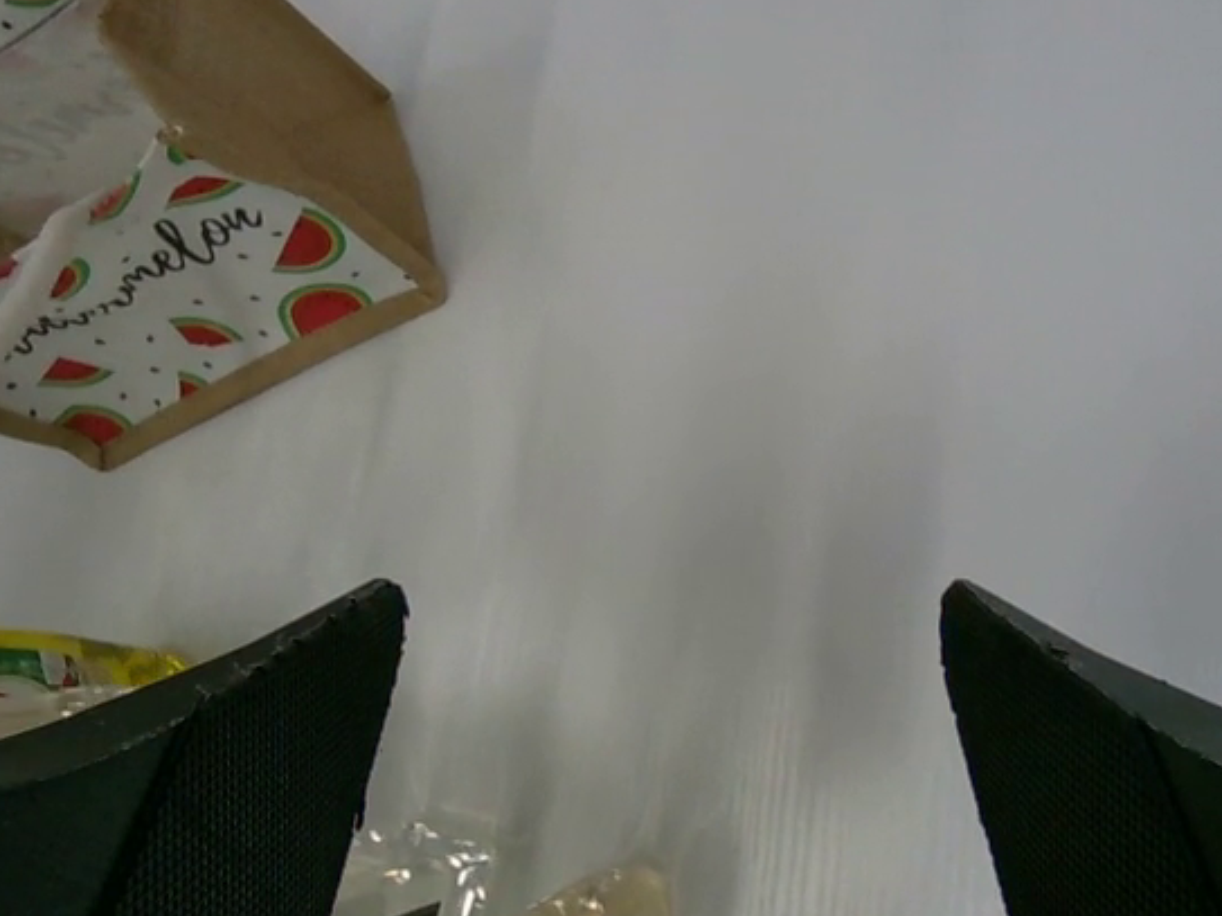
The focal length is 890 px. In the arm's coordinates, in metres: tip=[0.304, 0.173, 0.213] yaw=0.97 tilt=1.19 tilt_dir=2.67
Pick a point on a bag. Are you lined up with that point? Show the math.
Bag: pixel (271, 221)
Spot straight below the gripper: (837, 679)
Offset right in the picture ≈ -0.212 m
Offset up in the picture ≈ 0.184 m
Picture right, in the arm's axes = (cos(yaw), sin(yaw)) = (cos(0.97), sin(0.97)) = (0.565, 0.825)
Picture up, in the arm's axes = (-sin(yaw), cos(yaw)) = (-0.825, 0.565)
Move = offset right * picture right + offset up * picture up = -0.212 * (0.565, 0.825) + 0.184 * (-0.825, 0.565) = (-0.272, -0.071) m
Goal = tip + move = (0.304, 0.173) + (-0.272, -0.071) = (0.032, 0.102) m
Distance to move = sqrt((-0.272)^2 + (-0.071)^2) = 0.281 m
Lined up (within 0.02 m)? 0.281 >= 0.02, so no
